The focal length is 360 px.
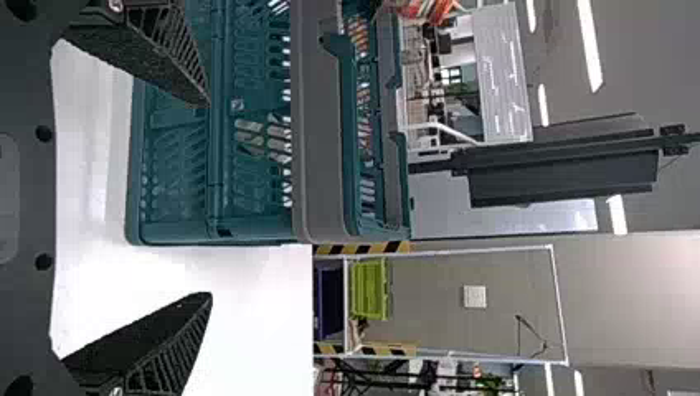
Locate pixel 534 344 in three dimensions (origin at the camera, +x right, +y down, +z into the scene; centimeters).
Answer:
(100.1, 82.8, 199.4)

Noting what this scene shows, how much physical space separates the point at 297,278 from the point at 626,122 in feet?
4.96

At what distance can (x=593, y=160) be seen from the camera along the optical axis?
142.3 cm

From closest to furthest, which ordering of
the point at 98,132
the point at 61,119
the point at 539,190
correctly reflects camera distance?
the point at 61,119 → the point at 98,132 → the point at 539,190

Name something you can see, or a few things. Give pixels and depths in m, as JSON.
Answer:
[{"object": "basket", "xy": [319, 124], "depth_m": 0.313}]

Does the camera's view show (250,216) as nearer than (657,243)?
Yes

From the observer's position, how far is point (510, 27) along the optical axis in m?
1.63

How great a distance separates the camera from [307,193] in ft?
1.01

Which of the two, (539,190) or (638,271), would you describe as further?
(638,271)

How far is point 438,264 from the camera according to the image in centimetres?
222.8

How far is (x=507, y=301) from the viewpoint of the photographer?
2072 millimetres

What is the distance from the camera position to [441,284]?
2198 millimetres

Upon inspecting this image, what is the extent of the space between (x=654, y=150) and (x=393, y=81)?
131.2 cm

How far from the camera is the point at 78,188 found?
318mm

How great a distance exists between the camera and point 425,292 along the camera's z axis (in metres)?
2.22

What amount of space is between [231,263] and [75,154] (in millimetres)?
261

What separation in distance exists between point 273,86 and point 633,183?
1.61 m

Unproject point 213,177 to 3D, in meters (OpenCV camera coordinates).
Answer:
(-0.133, -0.018, 0.336)
